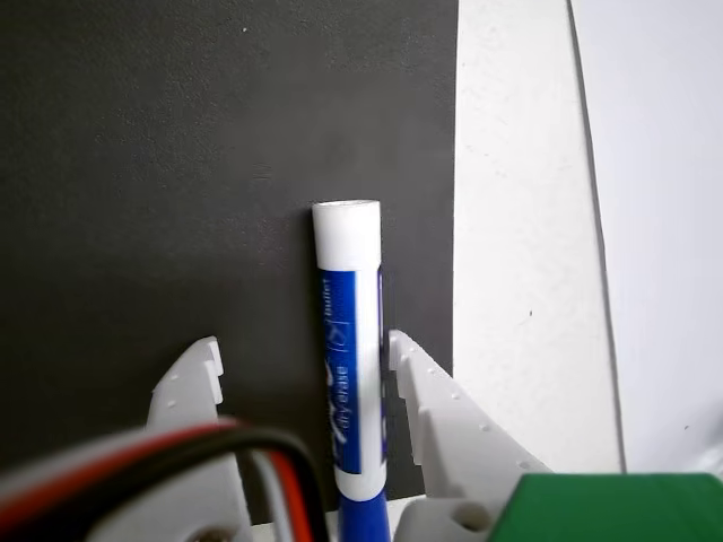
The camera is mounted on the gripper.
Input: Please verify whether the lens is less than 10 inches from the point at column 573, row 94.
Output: yes
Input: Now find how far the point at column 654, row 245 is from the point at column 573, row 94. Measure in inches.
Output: 2.7 inches
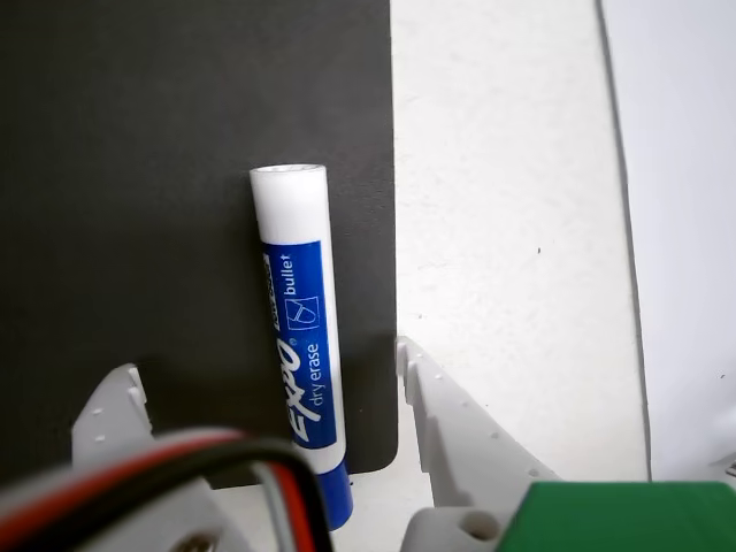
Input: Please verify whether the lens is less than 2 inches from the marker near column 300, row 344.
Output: no
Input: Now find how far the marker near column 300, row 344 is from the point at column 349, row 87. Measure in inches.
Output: 2.8 inches
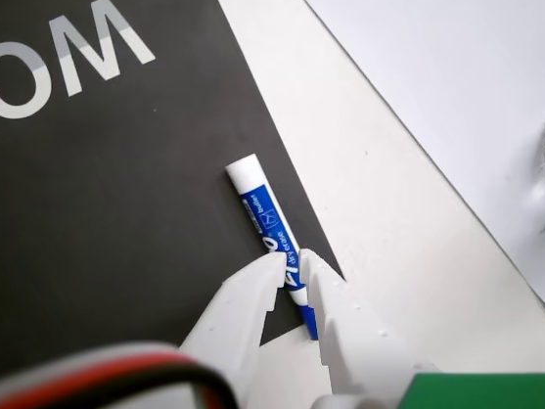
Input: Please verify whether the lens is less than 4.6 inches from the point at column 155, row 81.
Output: no
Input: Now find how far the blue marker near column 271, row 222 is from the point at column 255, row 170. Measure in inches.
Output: 1.2 inches
